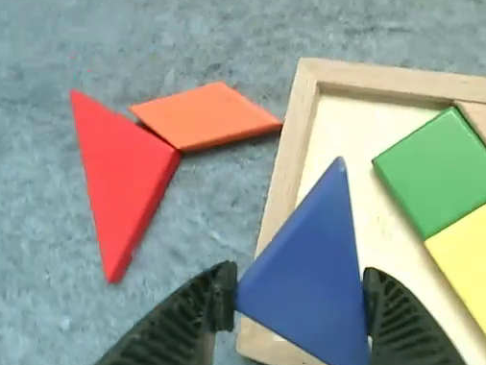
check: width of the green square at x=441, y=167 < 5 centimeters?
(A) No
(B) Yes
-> (B) Yes
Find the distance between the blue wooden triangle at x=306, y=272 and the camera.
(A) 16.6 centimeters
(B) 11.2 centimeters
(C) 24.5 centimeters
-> (B) 11.2 centimeters
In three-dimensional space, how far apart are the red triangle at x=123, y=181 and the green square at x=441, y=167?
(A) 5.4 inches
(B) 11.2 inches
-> (A) 5.4 inches
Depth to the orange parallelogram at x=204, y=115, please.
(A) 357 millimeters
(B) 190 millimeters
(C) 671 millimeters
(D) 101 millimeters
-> (B) 190 millimeters
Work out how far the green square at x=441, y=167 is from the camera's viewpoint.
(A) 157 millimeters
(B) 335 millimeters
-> (A) 157 millimeters
